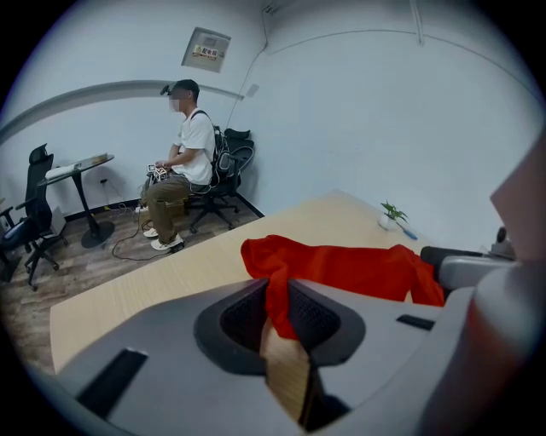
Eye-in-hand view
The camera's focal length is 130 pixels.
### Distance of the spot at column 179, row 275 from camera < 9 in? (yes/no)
Yes.

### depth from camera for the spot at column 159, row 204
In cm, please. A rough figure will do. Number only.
75

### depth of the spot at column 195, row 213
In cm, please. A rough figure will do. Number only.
134

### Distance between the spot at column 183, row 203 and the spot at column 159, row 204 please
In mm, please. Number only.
533

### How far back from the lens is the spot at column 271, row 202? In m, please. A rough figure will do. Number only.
1.43

